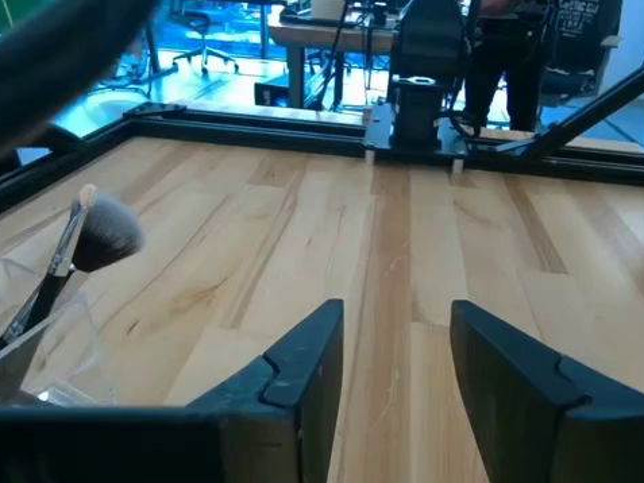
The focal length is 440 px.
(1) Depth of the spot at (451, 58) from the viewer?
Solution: 47.0 centimeters
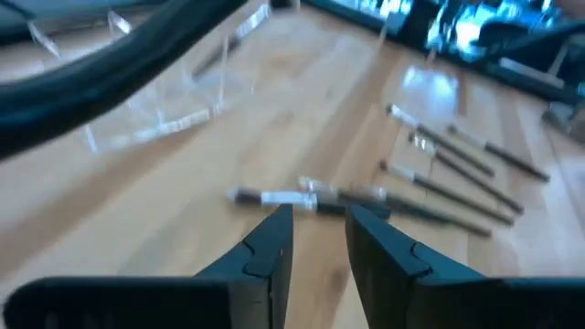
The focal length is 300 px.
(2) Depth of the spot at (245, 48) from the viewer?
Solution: 42.9 centimeters
